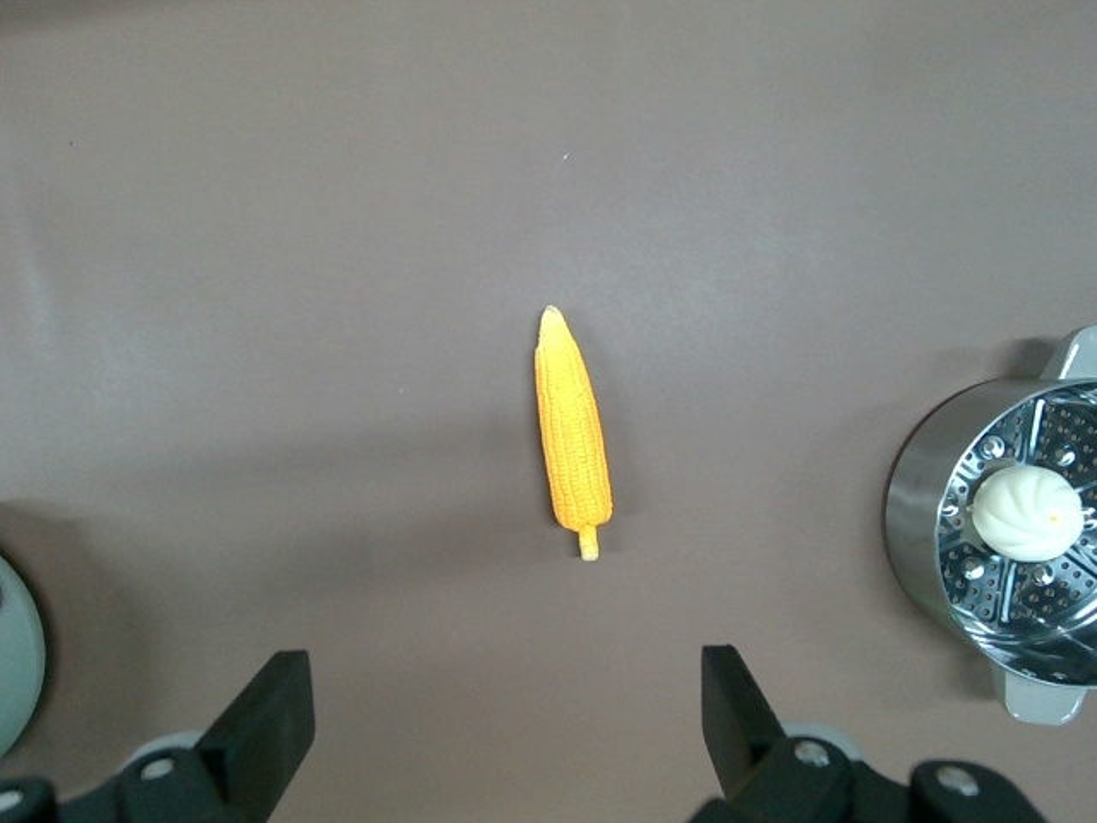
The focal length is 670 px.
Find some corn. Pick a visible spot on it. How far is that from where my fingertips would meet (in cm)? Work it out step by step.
Where the fingertips would meet: pixel (509, 655), depth ≈ 16.4 cm
Corn: pixel (573, 444), depth ≈ 51.9 cm
Ahead = object depth − fingertip depth = 51.9 − 16.4 = 35.5 cm
Right of the fingertips ≈ 2.7 cm
Down from the fingertips ≈ -3.6 cm
Straight-line distance = √(ahead² + right² + down²) = √(35.5² + 2.7² + (-3.6)²) = 35.8 cm
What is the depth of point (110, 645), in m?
0.578
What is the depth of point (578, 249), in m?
0.549
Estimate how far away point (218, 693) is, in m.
0.581
